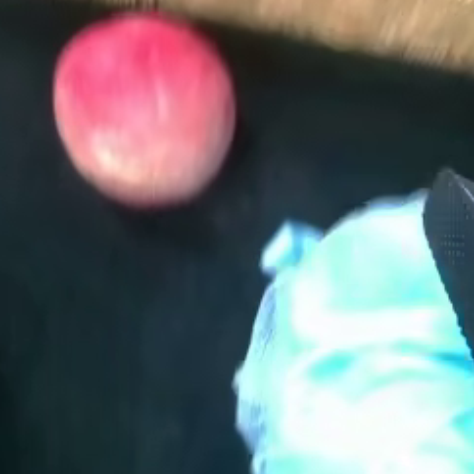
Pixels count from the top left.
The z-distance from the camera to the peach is 8 inches.
